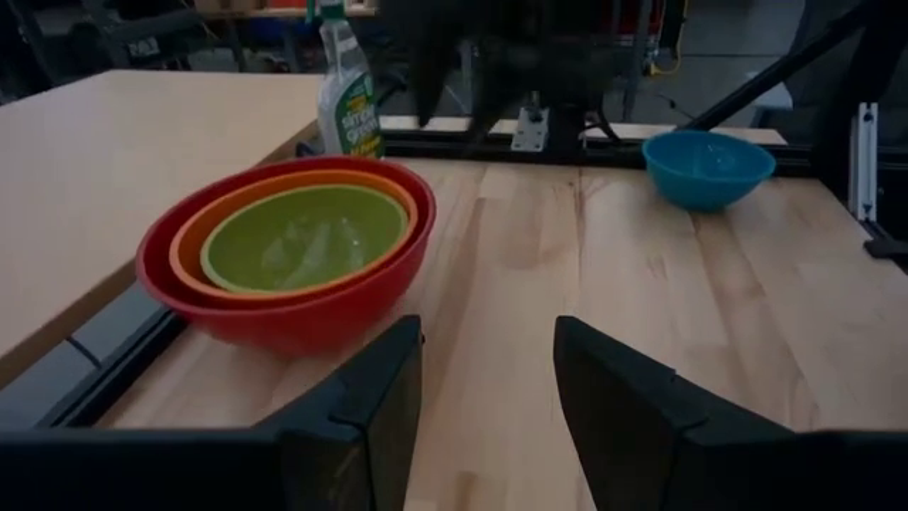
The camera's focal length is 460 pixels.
red bowl position in the image: (285, 305)
